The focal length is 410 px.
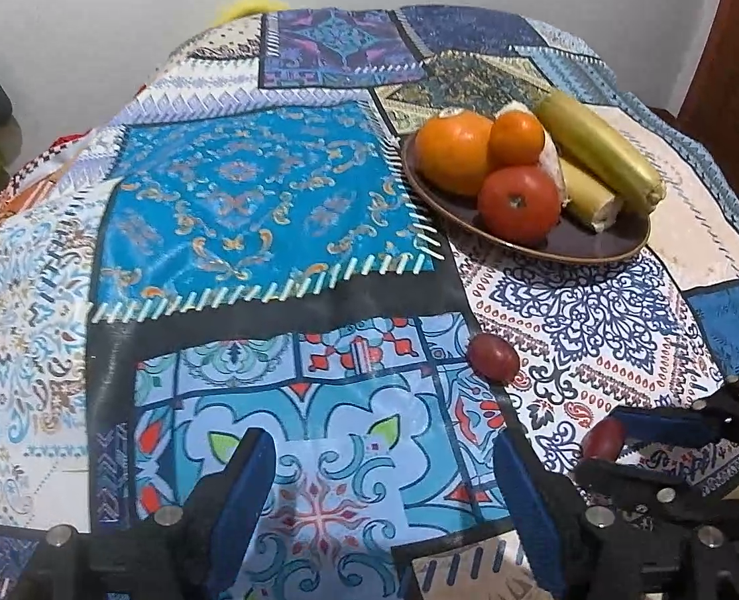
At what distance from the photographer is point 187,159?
0.285 metres

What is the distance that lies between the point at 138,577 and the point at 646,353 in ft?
0.828

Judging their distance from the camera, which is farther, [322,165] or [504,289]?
[322,165]

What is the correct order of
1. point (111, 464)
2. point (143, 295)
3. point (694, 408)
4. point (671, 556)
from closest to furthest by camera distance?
point (671, 556), point (694, 408), point (111, 464), point (143, 295)

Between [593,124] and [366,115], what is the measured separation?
21.2cm

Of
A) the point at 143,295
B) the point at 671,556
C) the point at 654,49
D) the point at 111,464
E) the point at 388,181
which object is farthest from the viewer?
the point at 654,49

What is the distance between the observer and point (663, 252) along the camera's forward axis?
10.22 inches

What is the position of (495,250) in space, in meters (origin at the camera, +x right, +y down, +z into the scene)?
(0.079, -0.032, 0.248)

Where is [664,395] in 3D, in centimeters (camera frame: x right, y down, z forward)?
(16.5, 5.0, 18.0)

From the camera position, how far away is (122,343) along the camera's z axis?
203 mm

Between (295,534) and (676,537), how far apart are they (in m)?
0.139

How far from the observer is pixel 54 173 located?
0.560 meters

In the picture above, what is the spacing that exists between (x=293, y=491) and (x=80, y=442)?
131 mm

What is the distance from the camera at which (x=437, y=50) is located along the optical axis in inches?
18.18

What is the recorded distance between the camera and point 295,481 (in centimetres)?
15.9

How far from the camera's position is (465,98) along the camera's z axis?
15.02 inches

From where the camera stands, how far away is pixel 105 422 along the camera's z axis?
0.183 m

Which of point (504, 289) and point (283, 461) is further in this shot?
point (504, 289)

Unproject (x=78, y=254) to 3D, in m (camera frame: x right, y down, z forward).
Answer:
(-0.188, -0.033, 0.214)

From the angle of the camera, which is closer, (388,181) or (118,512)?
(118,512)

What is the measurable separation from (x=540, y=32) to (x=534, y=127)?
476mm

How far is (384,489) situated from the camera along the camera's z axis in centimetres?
16.0
